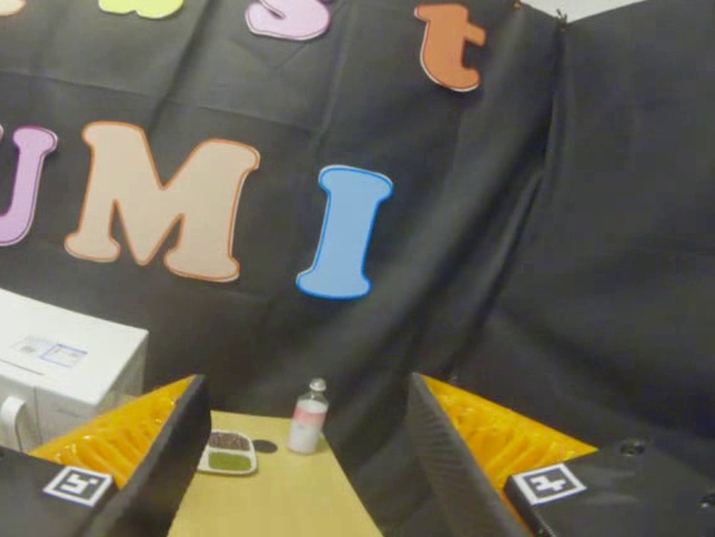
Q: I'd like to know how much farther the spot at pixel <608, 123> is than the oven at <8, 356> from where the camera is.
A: 33.7 centimeters, approximately.
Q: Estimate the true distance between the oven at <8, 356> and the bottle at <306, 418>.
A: About 54.4 centimeters apart.
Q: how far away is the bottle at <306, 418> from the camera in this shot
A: I'd estimate 74.3 centimeters.
